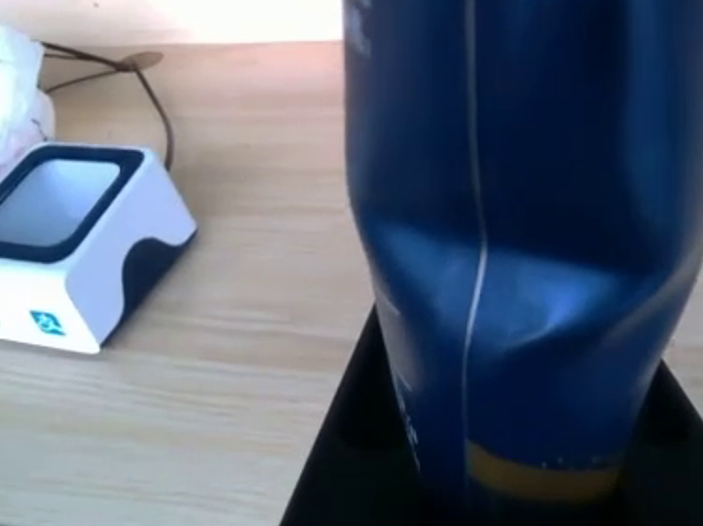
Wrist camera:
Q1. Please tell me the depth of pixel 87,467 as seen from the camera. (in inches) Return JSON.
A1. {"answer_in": 12.7}

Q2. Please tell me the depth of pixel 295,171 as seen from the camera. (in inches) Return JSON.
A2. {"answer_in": 18.8}

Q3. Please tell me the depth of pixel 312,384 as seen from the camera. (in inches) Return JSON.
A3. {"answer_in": 12.9}

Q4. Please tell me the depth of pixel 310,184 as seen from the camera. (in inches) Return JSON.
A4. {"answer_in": 18.1}

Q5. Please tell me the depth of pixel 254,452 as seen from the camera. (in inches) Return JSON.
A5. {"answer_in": 12.1}

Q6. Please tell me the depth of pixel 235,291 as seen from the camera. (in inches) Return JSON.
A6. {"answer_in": 15.5}

